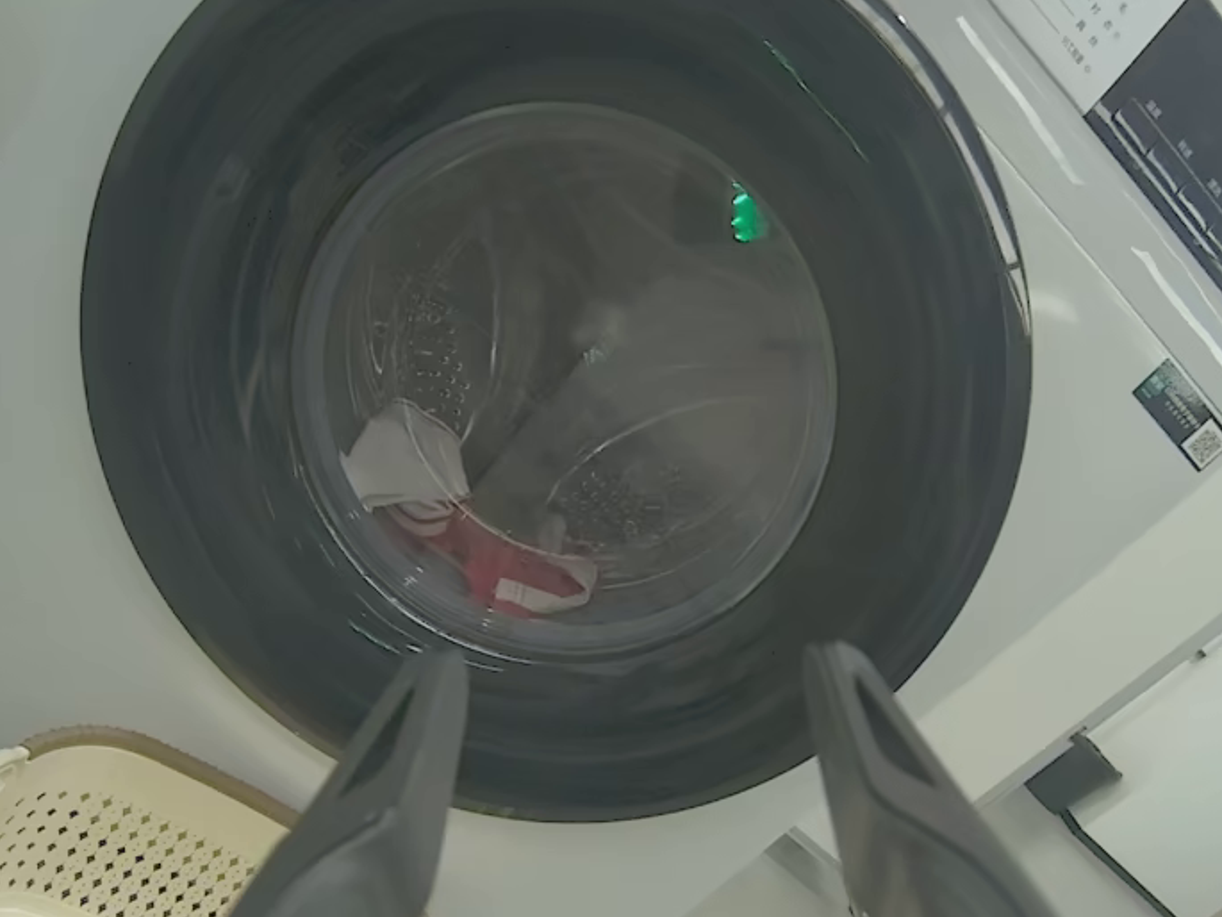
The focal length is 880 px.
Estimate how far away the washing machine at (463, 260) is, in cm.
42.9
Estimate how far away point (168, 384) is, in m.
0.415
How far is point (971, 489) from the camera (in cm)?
42.1
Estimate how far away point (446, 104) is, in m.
0.400
